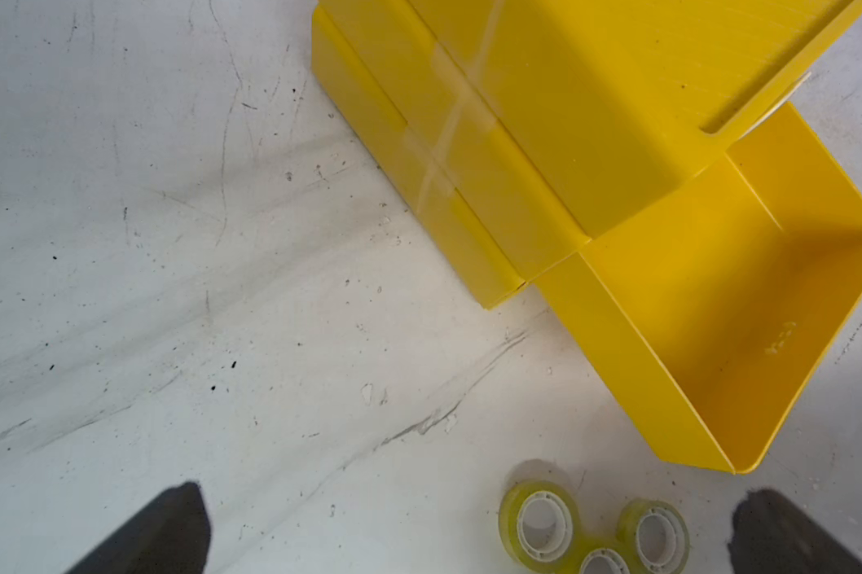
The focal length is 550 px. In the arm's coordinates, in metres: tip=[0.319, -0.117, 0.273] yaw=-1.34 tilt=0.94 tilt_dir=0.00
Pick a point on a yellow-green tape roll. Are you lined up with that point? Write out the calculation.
Yellow-green tape roll: pixel (541, 530)
Going straight down, the gripper lands at: (345, 494)
Offset right in the picture ≈ 0.122 m
Offset up in the picture ≈ -0.019 m
Picture right, in the arm's axes = (cos(yaw), sin(yaw)) = (cos(-1.34), sin(-1.34)) = (0.229, -0.973)
Picture up, in the arm's axes = (-sin(yaw), cos(yaw)) = (0.973, 0.229)
Move = offset right · picture right + offset up · picture up = 0.122 · (0.229, -0.973) + (-0.019) · (0.973, 0.229) = (0.009, -0.123) m
New position = tip + move = (0.319, -0.117) + (0.009, -0.123) = (0.328, -0.240) m
Distance to move = √(0.009² + (-0.123)²) = 0.123 m
Lined up (within 0.02 m)? 0.123 ≥ 0.02, so no
